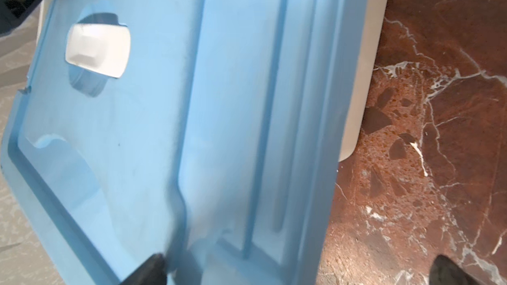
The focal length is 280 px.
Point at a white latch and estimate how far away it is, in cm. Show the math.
Position in the image: (97, 44)
Edges: (94, 71), (101, 24)
Span in pixels = √((101 − 94)² + (71 − 24)²) = 48 px
Real span ≈ 2.7 cm
Depth = focal length × real span / span in pixels = 280 × 2.7 / 48 = 15.8 cm
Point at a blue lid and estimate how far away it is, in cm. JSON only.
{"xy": [181, 159], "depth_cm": 10.6}
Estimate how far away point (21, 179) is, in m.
0.197
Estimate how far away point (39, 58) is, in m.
0.249
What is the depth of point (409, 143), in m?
0.229
